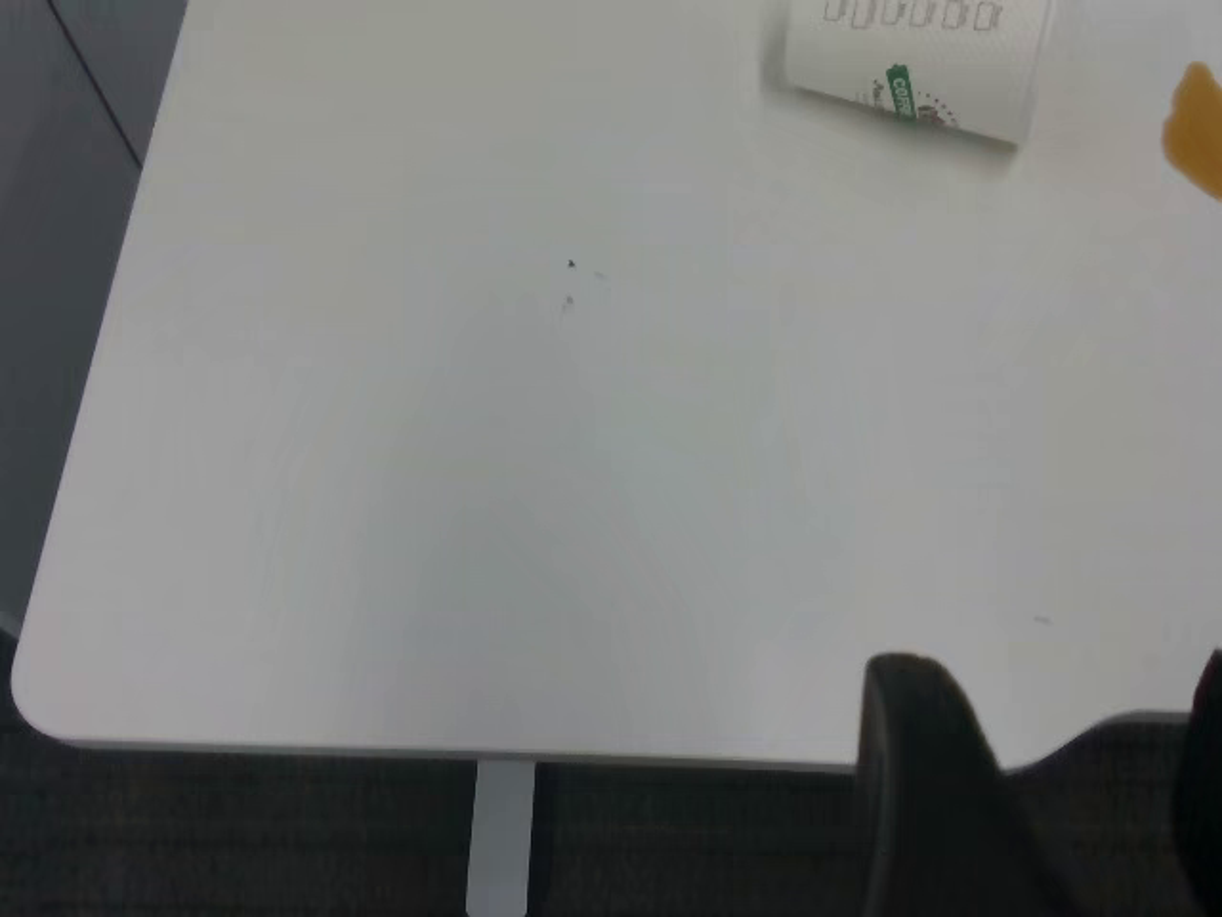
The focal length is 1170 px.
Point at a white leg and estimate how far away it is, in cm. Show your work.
Pixel: (503, 841)
Endpoints: (472, 836), (529, 840)
Size in the image = √((529 - 472)² + (840 - 836)²) = 57 px
Real size ≈ 6.5 cm
Distance from the camera = focal length × real size / size in the image = 1170 × 6.5 / 57 = 133.4 cm
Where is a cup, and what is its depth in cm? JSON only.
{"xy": [913, 65], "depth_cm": 55.7}
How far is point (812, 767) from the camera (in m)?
0.482
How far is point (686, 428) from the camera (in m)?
0.545
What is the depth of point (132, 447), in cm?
54.7
